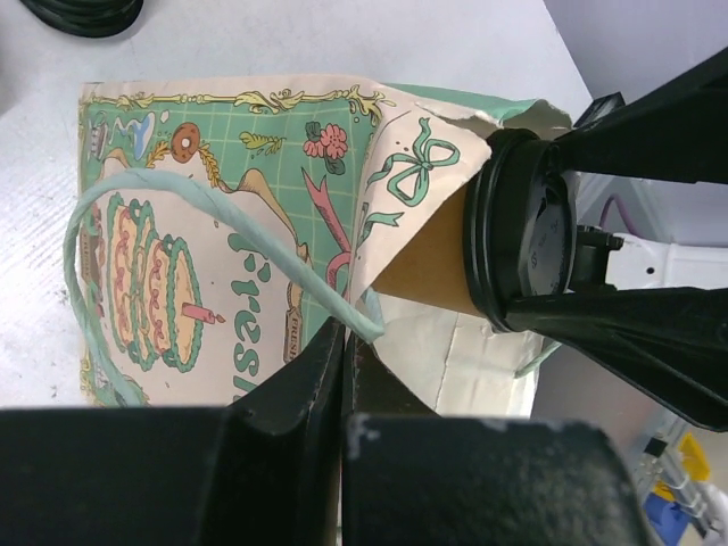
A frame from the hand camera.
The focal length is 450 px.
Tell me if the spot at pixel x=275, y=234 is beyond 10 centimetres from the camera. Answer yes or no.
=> yes
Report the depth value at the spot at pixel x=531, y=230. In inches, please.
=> 6.8
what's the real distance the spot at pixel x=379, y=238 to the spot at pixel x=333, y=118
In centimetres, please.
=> 5.4
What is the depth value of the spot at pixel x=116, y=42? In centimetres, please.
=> 36.3
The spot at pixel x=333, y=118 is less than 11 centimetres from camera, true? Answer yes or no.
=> no
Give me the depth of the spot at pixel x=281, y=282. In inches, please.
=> 6.6
